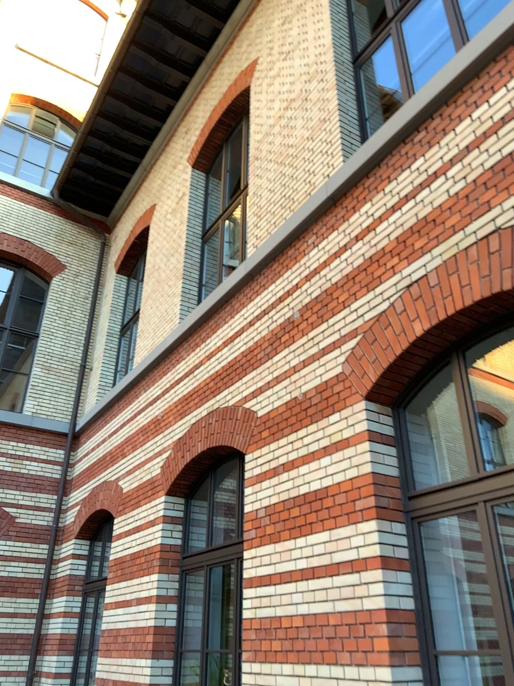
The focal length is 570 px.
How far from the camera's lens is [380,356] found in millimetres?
3857

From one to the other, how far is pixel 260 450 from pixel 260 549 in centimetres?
79

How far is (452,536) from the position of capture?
3553mm

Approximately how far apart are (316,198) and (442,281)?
1.69 metres

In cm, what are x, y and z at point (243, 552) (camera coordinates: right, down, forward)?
(-10, 175, 460)

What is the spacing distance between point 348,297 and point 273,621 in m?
2.43

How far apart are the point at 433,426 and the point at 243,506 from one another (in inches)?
68.4

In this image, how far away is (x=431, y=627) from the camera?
11.1ft

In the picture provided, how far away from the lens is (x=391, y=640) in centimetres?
320

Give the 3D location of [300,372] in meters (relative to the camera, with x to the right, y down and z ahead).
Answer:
(0.36, 0.30, 4.66)

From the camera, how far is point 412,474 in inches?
150

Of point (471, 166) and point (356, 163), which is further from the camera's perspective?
point (356, 163)

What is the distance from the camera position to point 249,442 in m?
4.96

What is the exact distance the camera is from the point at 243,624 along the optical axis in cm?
439

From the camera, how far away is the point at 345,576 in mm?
3572

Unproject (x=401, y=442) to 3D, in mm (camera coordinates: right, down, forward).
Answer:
(959, 699, 3736)

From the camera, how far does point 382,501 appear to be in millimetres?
3592

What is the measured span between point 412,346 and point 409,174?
133 cm

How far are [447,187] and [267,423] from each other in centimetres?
236
